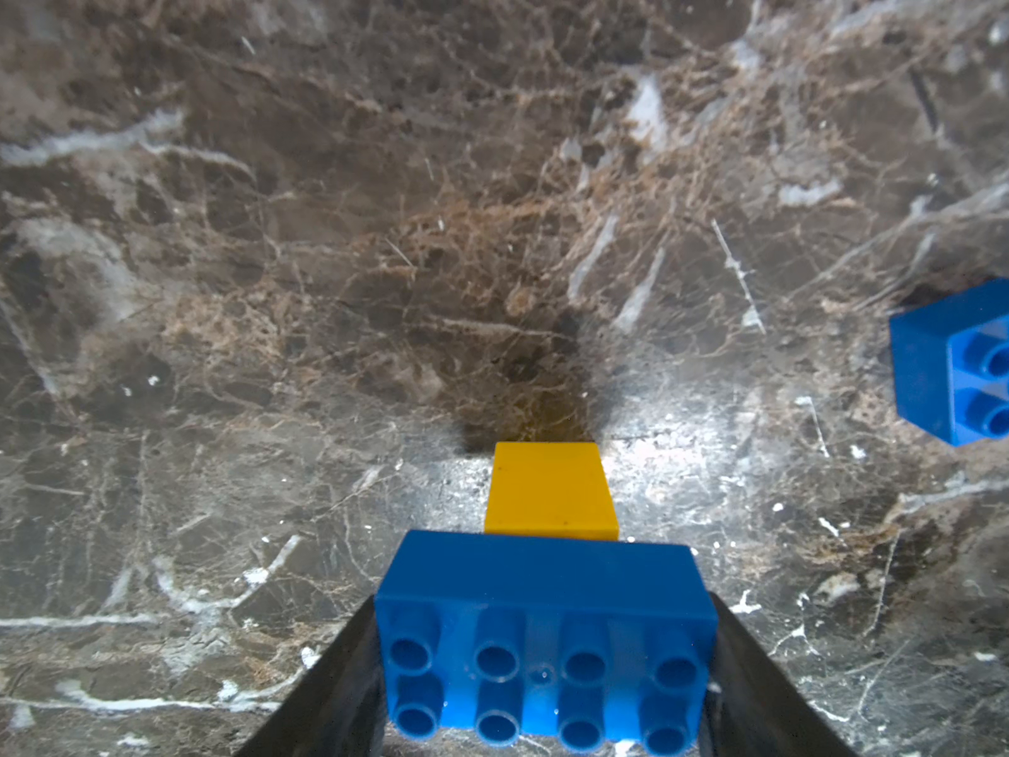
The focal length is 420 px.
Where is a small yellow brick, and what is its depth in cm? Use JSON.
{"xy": [552, 492], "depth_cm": 10.9}
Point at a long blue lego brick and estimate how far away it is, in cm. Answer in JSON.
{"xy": [545, 647], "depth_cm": 8.0}
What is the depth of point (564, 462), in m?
0.121
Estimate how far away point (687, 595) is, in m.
0.081
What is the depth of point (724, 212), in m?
0.112
